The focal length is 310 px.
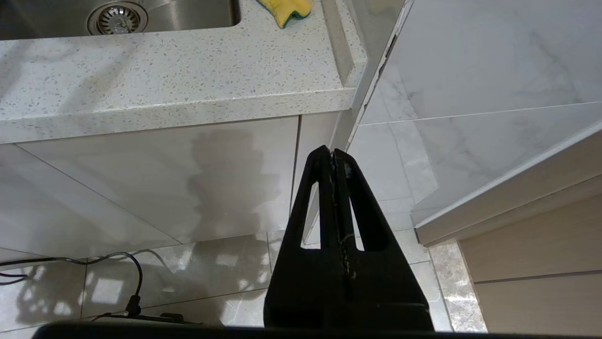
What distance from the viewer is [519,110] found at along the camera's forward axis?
394 mm

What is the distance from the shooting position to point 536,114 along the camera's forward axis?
1.360ft

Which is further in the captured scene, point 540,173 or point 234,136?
point 540,173

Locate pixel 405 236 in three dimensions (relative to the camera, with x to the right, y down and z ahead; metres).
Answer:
(0.377, 0.244, 1.091)

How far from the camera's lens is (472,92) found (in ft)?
1.12

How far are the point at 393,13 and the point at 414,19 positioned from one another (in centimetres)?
1.7

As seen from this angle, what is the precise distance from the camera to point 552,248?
2.454 feet

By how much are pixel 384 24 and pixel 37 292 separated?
1211 millimetres

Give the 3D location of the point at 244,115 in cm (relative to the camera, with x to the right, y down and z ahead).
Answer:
(-6.2, -5.9, 33.5)

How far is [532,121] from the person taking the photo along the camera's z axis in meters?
0.43

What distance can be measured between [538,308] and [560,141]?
0.58 metres

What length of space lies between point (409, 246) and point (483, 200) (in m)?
0.42

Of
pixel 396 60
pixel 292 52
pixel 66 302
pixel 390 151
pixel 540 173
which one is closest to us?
pixel 396 60

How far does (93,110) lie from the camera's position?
11.55 inches

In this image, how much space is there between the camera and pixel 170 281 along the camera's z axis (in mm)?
964

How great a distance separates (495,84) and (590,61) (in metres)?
0.10

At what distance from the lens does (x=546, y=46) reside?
0.937 ft

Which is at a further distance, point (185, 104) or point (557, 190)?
point (557, 190)

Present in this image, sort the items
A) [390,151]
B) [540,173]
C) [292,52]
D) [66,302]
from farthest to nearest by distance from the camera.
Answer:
[66,302] → [540,173] → [390,151] → [292,52]

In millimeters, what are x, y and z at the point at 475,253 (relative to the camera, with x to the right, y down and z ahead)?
(590, 285, 1011)

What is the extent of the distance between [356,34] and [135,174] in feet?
1.25

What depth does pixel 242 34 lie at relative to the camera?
34.4cm

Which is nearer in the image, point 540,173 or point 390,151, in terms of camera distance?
point 390,151
